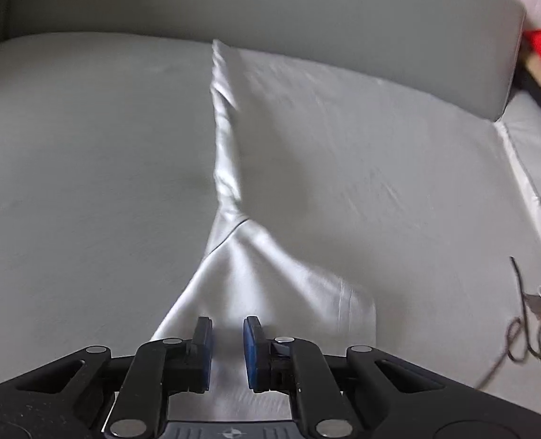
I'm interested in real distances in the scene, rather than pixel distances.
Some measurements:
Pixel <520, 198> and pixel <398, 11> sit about 308 millimeters from each other.
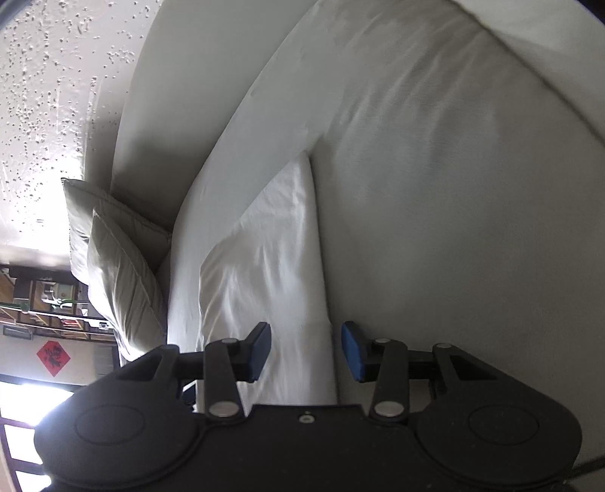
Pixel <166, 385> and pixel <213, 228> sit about 394 millimeters from each other.
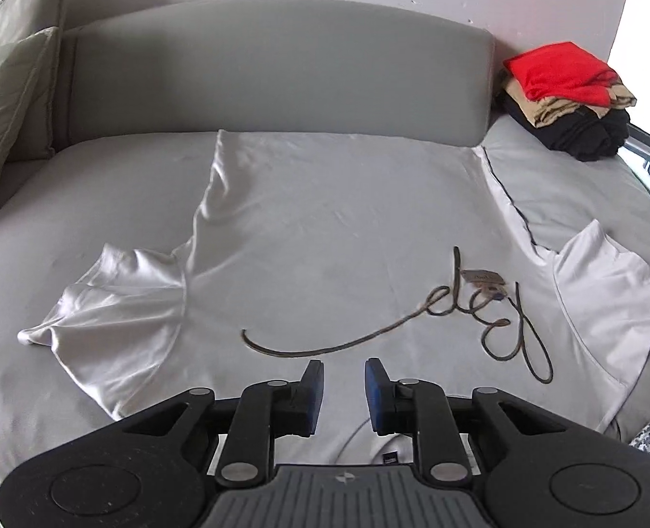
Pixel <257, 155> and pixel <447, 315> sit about 360 millimeters from each other.
